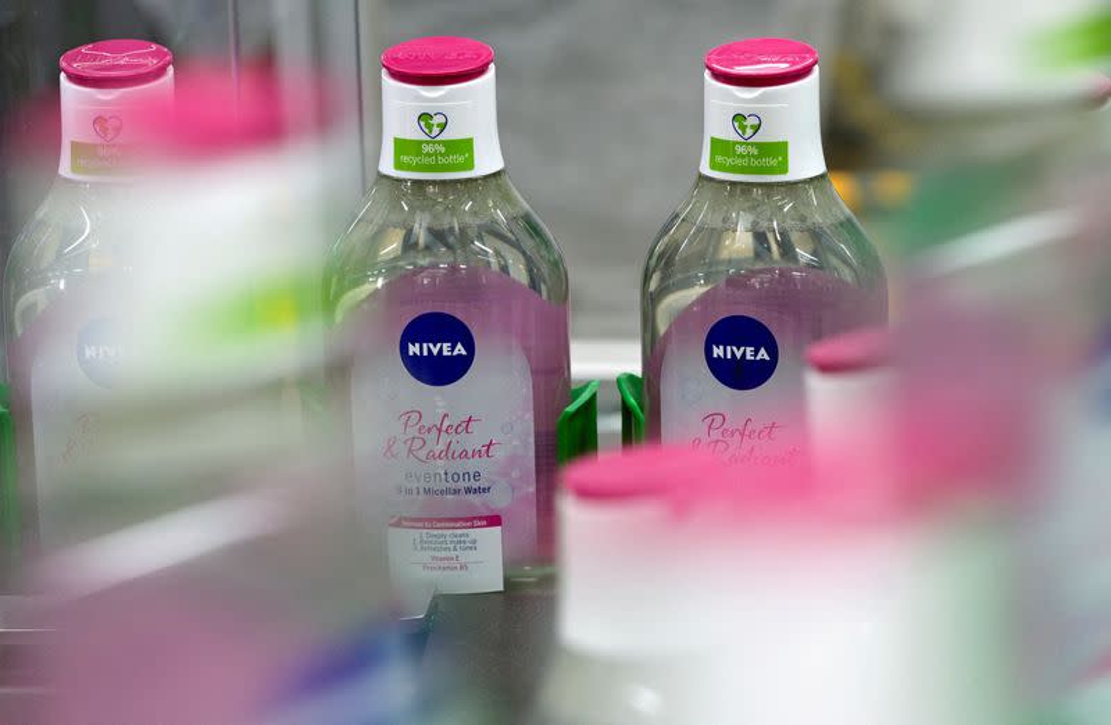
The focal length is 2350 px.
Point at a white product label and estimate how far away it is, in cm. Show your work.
Pixel: (449, 449)
Edges: (427, 313), (468, 590)
Apparent span = √((468 - 427)² + (590 - 313)²) = 280 px
Physical span ≈ 8.8 cm
Distance = focal length · physical span / apparent span = 2350 · 8.8 / 280 = 73.9 cm
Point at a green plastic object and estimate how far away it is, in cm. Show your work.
Pixel: (579, 424)
Edges: (570, 460), (590, 381)
Apparent span = √((590 - 570)² + (460 - 381)²) = 81 px
Physical span ≈ 2.6 cm
Distance = focal length · physical span / apparent span = 2350 · 2.6 / 81 = 75.4 cm
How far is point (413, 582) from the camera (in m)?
0.74
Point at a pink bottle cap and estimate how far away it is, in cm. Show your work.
Pixel: (642, 474)
Edges: (563, 482), (731, 471)
Apparent span = √((731 - 563)² + (482 - 471)²) = 168 px
Physical span ≈ 4.2 cm
Distance = focal length · physical span / apparent span = 2350 · 4.2 / 168 = 58.8 cm
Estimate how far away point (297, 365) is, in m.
0.75
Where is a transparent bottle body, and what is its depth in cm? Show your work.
Pixel: (461, 249)
Edges: (389, 177), (547, 568)
Apparent span = √((547 - 389)² + (568 - 177)²) = 422 px
Physical span ≈ 13.3 cm
Distance = focal length · physical span / apparent span = 2350 · 13.3 / 422 = 74.1 cm
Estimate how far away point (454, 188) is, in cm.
74.1
